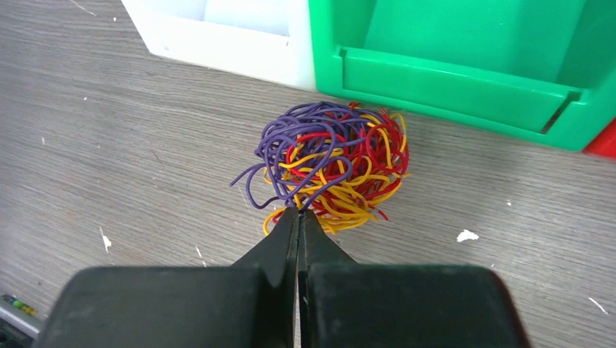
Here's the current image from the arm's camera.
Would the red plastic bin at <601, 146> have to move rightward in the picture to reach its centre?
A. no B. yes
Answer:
A
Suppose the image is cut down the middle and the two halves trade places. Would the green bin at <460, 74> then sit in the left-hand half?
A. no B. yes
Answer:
B
